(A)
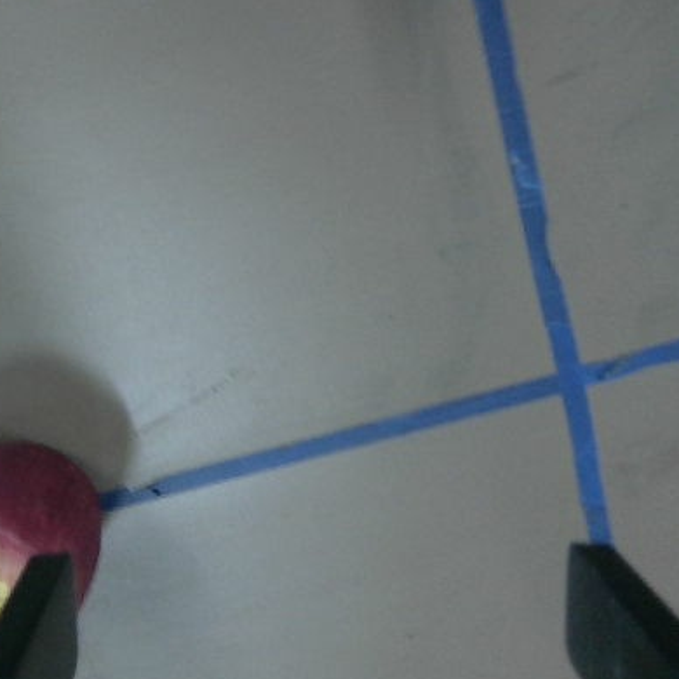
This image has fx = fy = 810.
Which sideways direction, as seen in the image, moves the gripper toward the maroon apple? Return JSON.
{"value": "left"}
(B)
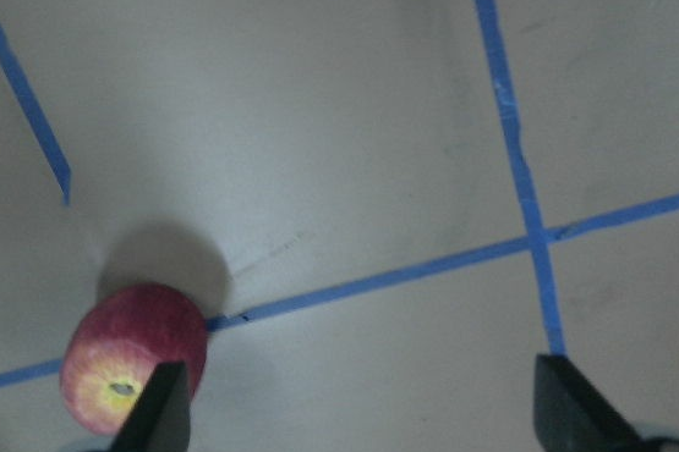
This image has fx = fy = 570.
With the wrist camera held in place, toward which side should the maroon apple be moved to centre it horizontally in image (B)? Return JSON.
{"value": "right"}
